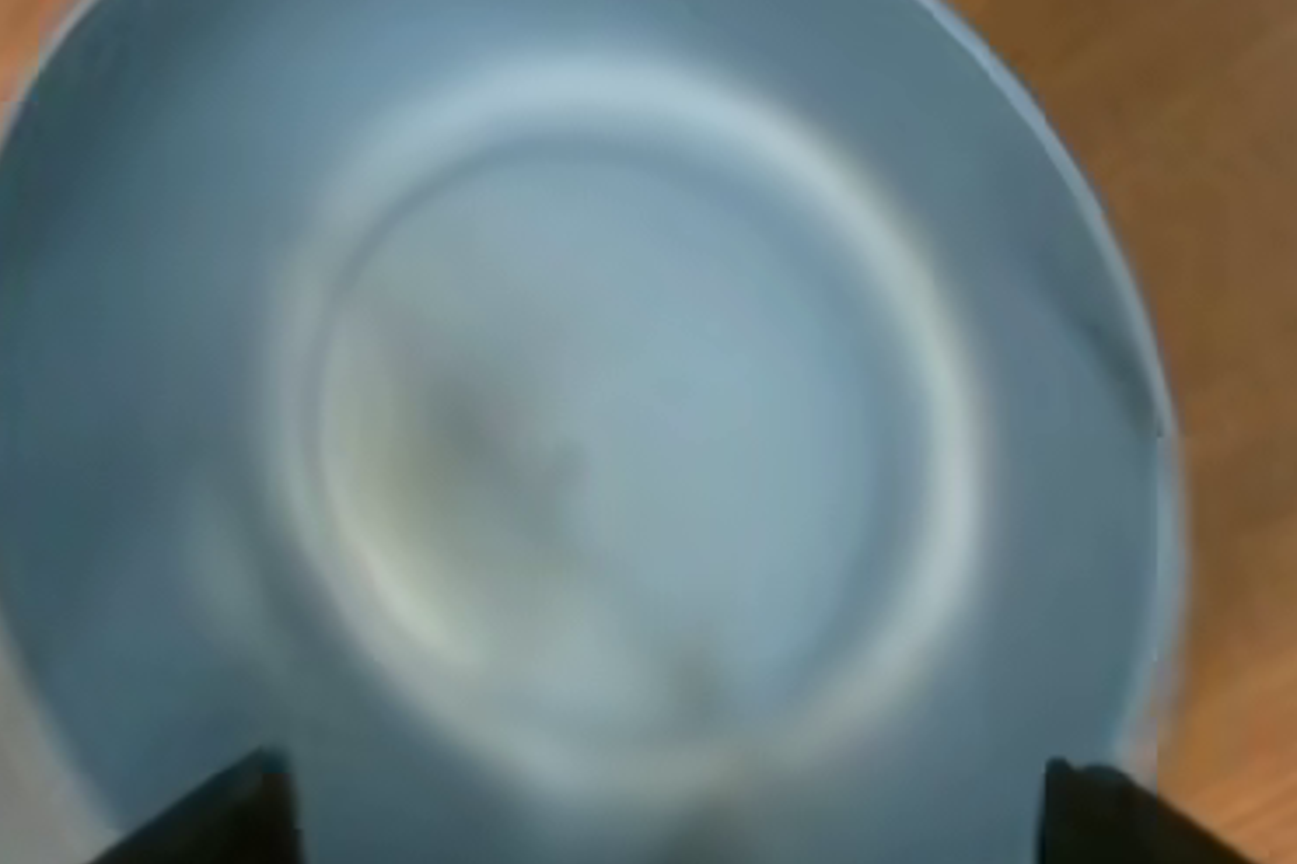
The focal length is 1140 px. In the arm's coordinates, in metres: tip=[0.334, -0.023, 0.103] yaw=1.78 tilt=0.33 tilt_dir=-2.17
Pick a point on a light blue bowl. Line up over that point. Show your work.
Light blue bowl: pixel (557, 397)
Going straight down, the gripper lands at: (850, 466)
Offset right in the image ≈ -0.056 m
Offset up in the image ≈ 0.011 m
Image right, in the arm's axes = (cos(yaw), sin(yaw)) = (cos(1.78), sin(1.78)) = (-0.208, 0.978)
Image up, in the arm's axes = (-sin(yaw), cos(yaw)) = (-0.978, -0.208)
Move = offset right × image right + offset up × image up = -0.056 × (-0.208, 0.978) + 0.011 × (-0.978, -0.208) = (0.001, -0.057) m
Goal = tip + move = (0.334, -0.023) + (0.001, -0.057) = (0.335, -0.080) m
Distance to move = √(0.001² + (-0.057)²) = 0.057 m
Already lined up (within 0.02 m)? 0.057 ≥ 0.02, so no
